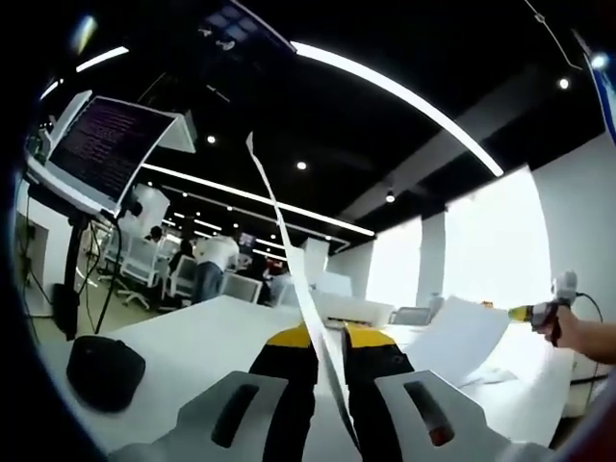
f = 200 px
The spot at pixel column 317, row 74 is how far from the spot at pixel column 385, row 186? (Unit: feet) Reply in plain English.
Measured point to point, the spot at pixel column 385, row 186 and the spot at pixel column 317, row 74 are 7.1 feet apart.
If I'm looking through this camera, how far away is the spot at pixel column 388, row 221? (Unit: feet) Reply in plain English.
Relative to the camera, the spot at pixel column 388, row 221 sits at a depth of 15.3 feet.
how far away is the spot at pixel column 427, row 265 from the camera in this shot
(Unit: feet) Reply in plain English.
Seen from the camera, the spot at pixel column 427, row 265 lies at a depth of 10.6 feet.
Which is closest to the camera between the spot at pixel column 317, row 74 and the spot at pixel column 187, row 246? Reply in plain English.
In the comparison between the spot at pixel column 317, row 74 and the spot at pixel column 187, row 246, the closer to the camera is the spot at pixel column 317, row 74.
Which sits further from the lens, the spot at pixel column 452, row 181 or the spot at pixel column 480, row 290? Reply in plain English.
Ranking the spot at pixel column 480, row 290 and the spot at pixel column 452, row 181 by depth, the farther comes out as the spot at pixel column 452, row 181.
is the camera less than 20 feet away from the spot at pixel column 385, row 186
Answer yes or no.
yes
